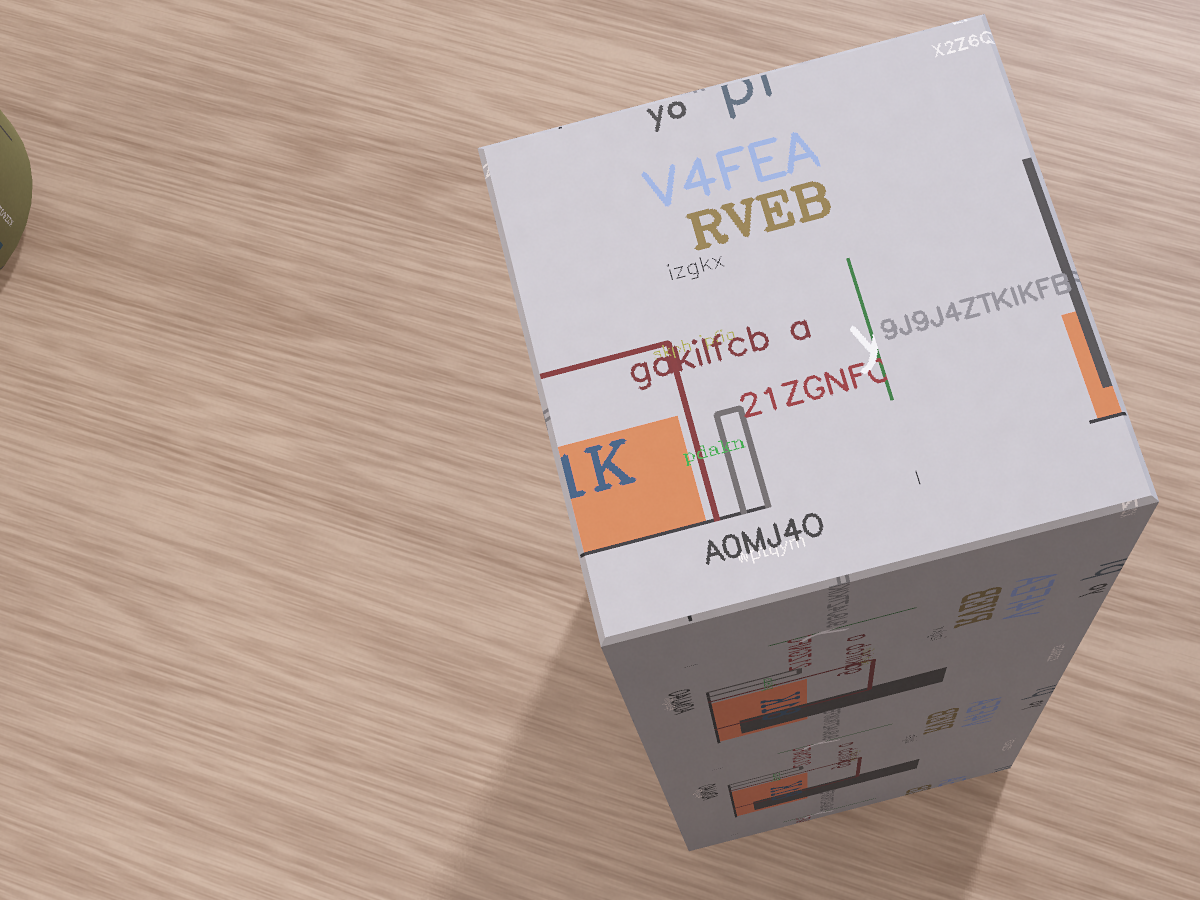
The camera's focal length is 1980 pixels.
**I need to know if the point at (42,112) is closer than 80 centimetres to the camera.**
Yes

**How far away does the box at pixel (822,422) sit from the point where this was shot? Use centimeters. Reply in plain English.**
Judging by eye, the box at pixel (822,422) is 24.3 centimetres from the camera.

**is the point at (555,596) nearer to camera compared to the point at (759,695)**
No

**Need depth of the point at (574,57) from the camera. Use centimeters. Reply in plain English.**
Along the camera's viewing axis, the point at (574,57) is 47.6 centimetres out.

**Give the depth of the point at (570,561) relative to the camera. Use centimeters. Reply in plain English.**
Relative to the camera, the point at (570,561) sits at a depth of 43.5 centimetres.

**the depth at the point at (948,270)? Use centimeters. Reply in plain English.**
Looking through the camera, the point at (948,270) is about 24.7 centimetres away.

**What's the z-distance of the point at (652,455) from the camera? Use centimeters. Reply in plain English.**
The estimated depth of the point at (652,455) from the camera is 24.3 centimetres.

